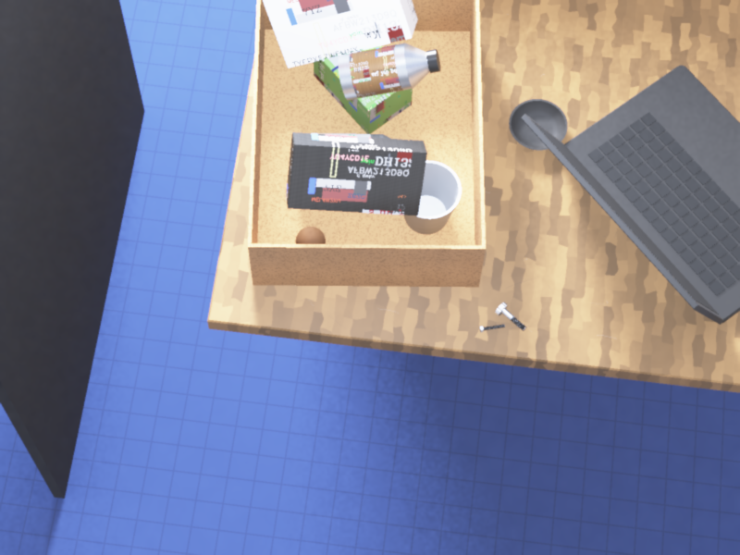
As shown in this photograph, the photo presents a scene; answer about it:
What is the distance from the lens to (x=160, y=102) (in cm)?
338.3

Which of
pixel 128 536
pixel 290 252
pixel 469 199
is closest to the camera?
pixel 290 252

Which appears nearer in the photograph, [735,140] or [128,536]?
[735,140]

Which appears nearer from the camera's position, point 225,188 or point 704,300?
point 704,300

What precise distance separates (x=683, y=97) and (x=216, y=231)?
3.977 feet

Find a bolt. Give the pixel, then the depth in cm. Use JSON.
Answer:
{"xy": [510, 315], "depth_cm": 217.8}

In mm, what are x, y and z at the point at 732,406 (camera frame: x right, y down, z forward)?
(681, 243, 3129)

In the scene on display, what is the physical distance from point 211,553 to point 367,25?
120.1 centimetres

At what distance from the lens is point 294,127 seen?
2301 mm

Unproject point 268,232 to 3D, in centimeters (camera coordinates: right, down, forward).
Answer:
(-13.6, -6.0, 223.5)

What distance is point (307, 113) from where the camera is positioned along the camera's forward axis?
2.310 m

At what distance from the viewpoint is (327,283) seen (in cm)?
220.0

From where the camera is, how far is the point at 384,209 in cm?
213.6

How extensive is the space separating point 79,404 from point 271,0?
1.143 m

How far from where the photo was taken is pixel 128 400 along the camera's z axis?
3.121 m

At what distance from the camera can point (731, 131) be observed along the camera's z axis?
7.530 ft

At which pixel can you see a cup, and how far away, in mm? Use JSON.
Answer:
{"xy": [436, 199], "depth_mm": 2254}

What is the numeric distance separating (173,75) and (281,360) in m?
0.667

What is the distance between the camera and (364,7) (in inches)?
85.43
